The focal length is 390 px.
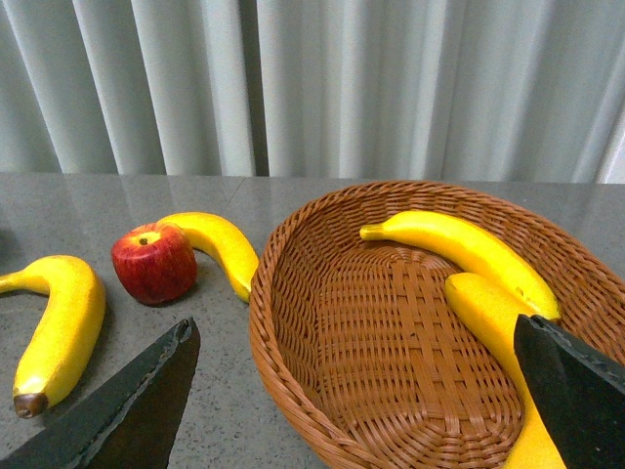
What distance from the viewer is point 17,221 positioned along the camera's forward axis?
1.632ft

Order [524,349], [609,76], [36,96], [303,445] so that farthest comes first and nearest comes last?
[36,96], [609,76], [303,445], [524,349]

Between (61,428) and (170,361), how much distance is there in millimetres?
22

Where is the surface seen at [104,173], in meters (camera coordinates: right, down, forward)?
(-0.360, -0.113, 0.664)

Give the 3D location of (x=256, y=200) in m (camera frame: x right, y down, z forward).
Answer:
(-0.080, -0.054, 0.547)

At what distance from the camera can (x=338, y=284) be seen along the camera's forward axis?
350 millimetres

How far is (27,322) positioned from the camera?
1.076 feet

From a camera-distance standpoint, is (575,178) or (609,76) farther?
(575,178)

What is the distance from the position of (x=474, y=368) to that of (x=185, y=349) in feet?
0.77

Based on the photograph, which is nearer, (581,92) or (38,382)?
(38,382)

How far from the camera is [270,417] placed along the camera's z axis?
0.25m

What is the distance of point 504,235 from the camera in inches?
14.27

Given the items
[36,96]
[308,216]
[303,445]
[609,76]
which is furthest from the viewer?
[36,96]

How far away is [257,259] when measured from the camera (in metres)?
0.36

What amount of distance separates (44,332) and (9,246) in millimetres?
242

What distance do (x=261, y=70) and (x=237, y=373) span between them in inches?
17.77

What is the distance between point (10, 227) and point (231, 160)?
0.31m

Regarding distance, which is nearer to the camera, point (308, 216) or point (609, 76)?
point (308, 216)

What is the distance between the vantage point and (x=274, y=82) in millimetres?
564

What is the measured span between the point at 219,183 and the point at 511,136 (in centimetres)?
45.3

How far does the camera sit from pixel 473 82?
0.57 meters

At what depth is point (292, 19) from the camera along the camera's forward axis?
20.98 inches

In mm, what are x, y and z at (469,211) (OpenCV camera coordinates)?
(156, -28, 389)
